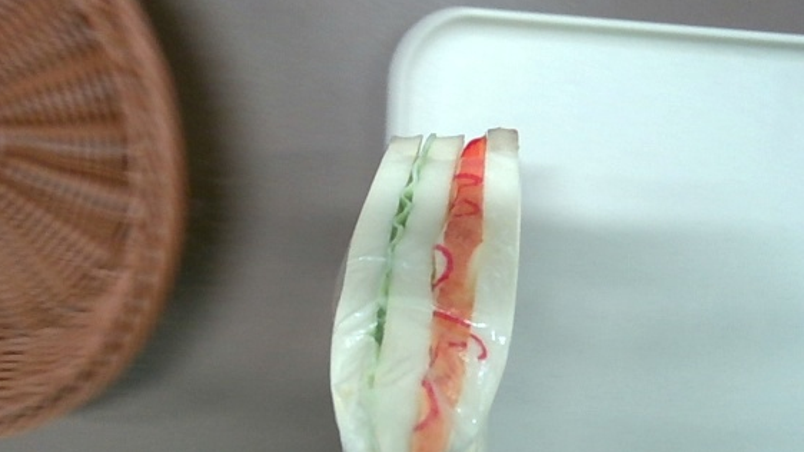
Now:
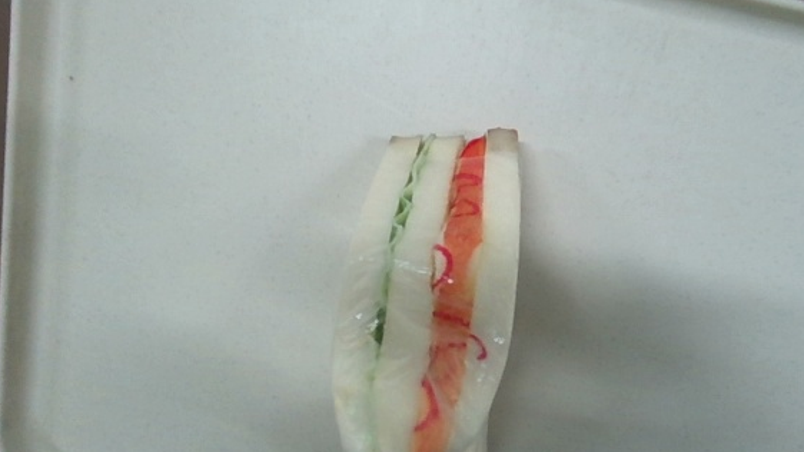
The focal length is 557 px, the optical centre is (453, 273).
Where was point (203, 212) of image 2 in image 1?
[532, 267]
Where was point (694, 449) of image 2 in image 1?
out of view
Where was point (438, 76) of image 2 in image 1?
[717, 140]
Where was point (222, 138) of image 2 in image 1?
[546, 209]
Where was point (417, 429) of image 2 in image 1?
moved
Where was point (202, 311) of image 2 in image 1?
[532, 341]
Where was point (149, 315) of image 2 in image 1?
hidden
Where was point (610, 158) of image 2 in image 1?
out of view
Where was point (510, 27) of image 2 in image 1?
[771, 96]
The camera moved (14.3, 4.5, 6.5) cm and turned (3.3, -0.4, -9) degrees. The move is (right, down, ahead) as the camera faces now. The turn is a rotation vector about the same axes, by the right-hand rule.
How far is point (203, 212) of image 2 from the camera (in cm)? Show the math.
In image 1: (532, 267)
Lens distortion: small
Without the rotation = (532, 267) rotated by (-3.3, 0.4, 9) degrees = (534, 312)
Parallax in x = 534 - 203 = 331 px
Pixels from centre = 534 - 453 = 81 px
Depth = (focal length * move right - pixels from centre * move ahead) / parallax = (557 * 14.3 - 81 * 6.5) / 331 = (7965.1 - 526.5) / 331 = 7438.6 / 331 = 22.5 cm
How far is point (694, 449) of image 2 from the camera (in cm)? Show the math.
In image 1: out of view, so can't triangulate
Depth ~ 22.7 cm
